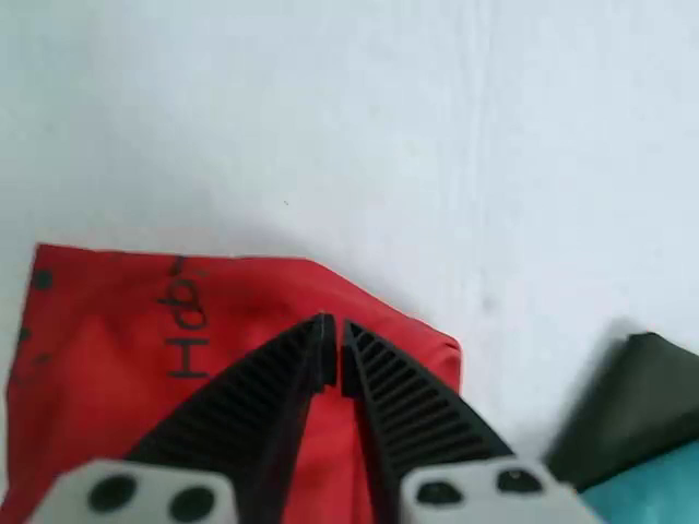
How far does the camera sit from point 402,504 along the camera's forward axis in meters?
0.07

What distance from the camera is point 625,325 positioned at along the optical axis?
20.8 centimetres

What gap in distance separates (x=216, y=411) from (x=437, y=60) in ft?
0.56

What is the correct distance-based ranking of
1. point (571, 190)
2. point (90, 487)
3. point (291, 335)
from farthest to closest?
point (571, 190), point (291, 335), point (90, 487)

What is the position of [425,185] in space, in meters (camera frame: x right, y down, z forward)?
(0.028, -0.033, 0.208)

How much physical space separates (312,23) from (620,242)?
0.16 metres

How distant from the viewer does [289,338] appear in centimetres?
12.1

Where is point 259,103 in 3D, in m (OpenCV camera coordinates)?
(-0.043, -0.068, 0.210)

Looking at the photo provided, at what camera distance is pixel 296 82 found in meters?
0.21

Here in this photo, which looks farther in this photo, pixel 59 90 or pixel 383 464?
pixel 59 90

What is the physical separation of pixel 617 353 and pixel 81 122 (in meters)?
0.25

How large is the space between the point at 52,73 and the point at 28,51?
1.5 centimetres

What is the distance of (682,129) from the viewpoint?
20.6 cm

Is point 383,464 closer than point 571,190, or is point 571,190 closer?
point 383,464

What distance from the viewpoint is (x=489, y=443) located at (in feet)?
0.29

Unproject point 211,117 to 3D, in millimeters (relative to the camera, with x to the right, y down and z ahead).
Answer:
(-63, -62, 210)

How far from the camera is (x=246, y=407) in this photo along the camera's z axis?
0.317 ft

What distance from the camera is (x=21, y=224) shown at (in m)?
0.21

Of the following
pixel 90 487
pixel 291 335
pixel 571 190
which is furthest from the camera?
pixel 571 190

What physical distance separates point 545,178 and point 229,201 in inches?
5.27

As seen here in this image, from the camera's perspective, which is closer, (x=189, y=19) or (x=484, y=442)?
(x=484, y=442)

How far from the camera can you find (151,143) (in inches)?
8.30

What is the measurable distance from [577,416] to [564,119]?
12.5 cm
